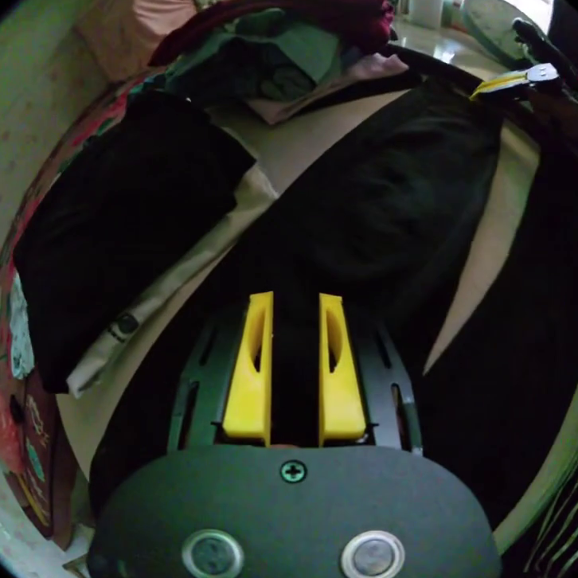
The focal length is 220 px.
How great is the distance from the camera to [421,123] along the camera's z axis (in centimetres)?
37.2

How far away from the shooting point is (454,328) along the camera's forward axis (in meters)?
0.28

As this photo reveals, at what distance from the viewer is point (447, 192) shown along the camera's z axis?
0.33m

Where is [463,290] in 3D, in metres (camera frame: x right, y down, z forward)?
(0.277, -0.001, 0.292)

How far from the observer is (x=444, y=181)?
340mm

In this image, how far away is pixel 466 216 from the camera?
320mm

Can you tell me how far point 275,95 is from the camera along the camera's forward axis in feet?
1.07

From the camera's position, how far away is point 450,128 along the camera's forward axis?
36.8 cm

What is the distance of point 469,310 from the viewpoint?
0.28m

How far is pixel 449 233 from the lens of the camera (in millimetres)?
314
